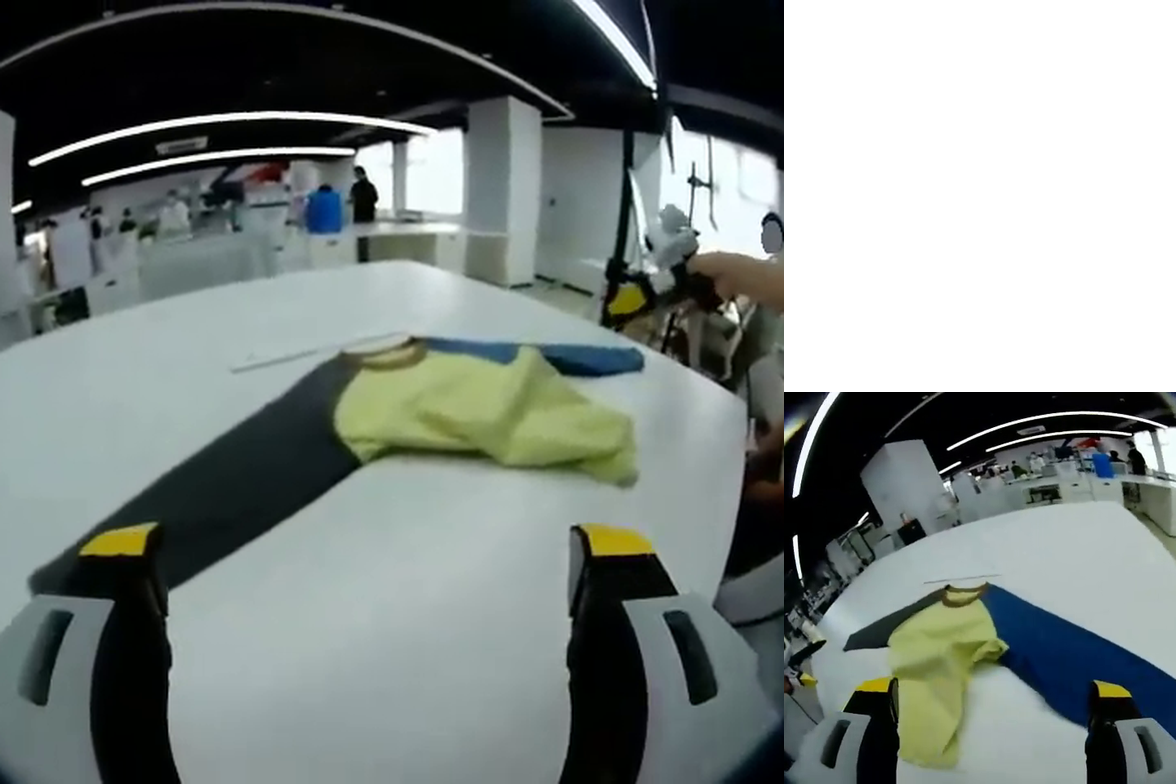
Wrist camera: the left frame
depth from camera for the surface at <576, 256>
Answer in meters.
About 3.871 meters.
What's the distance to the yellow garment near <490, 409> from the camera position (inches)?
About 12.9 inches.
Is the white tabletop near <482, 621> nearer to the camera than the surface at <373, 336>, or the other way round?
The white tabletop near <482, 621>.
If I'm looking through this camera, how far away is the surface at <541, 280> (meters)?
About 4.444 meters.
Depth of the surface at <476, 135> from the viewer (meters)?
About 3.374 meters.
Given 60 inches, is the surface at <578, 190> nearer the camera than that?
No.
